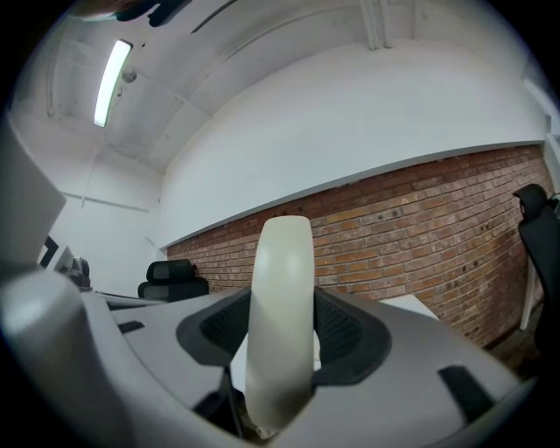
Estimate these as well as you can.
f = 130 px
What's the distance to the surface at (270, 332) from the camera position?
approx. 7.5 cm
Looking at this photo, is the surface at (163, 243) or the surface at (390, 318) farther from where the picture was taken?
the surface at (163, 243)
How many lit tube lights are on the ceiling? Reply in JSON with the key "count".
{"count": 1}
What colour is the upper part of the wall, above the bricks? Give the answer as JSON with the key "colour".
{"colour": "white"}
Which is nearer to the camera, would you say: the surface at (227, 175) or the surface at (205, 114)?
the surface at (227, 175)
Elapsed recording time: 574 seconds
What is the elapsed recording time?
The elapsed recording time is 574 seconds.
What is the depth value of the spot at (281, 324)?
approx. 7.8 cm
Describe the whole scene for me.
A wide-angle view looks across a room with a high white ceiling and a wall that is white above and bare brick below. In the foreground, a pale, rounded upright object stands in front of grey and black parts. Black items that look like chair parts can be seen at the left and right.
